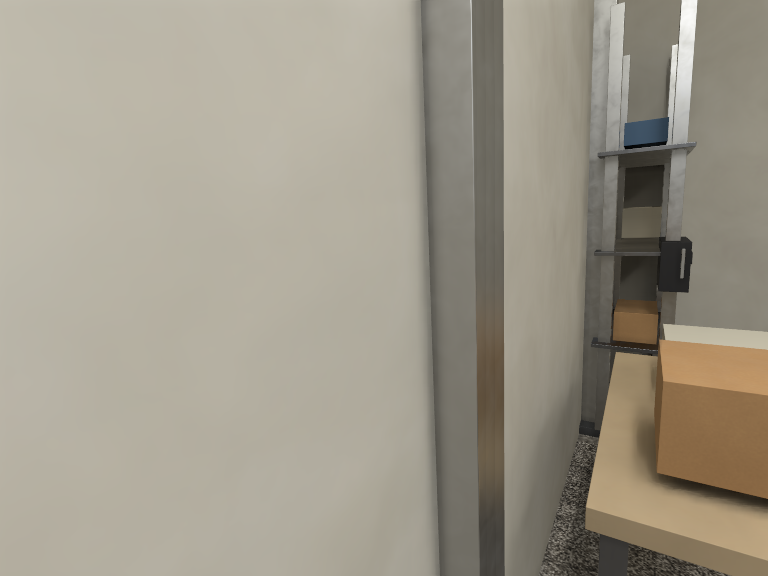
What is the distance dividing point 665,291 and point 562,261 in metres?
0.775

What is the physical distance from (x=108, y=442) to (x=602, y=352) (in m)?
2.463

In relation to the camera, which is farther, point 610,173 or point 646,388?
point 610,173

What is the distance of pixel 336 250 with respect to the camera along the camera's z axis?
0.422m

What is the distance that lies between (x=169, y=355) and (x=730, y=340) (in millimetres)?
1806

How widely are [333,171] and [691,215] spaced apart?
10.267ft

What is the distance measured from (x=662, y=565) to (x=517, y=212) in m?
1.477

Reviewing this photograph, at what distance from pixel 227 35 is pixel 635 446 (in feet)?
4.556

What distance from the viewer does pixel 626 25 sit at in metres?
2.733

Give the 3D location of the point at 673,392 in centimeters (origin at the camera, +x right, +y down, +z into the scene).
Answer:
(67.5, 24.4, 96.7)

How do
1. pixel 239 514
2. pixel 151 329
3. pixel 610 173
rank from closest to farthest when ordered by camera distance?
pixel 151 329
pixel 239 514
pixel 610 173

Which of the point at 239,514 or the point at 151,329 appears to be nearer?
the point at 151,329

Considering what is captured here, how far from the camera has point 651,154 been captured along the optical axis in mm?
2116

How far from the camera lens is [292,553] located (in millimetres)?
387

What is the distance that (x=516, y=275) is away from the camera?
40.81 inches

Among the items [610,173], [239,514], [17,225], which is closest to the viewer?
[17,225]

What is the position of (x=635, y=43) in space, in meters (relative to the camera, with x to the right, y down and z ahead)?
(1.653, -1.607, 2.725)

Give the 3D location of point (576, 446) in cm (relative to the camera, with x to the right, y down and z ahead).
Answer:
(106.7, 87.8, 229.7)

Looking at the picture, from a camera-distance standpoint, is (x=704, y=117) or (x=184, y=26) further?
(x=704, y=117)

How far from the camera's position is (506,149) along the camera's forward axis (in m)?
0.912

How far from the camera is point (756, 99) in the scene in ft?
8.102

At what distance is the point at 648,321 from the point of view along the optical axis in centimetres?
215.6

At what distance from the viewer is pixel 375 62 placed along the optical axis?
0.465m
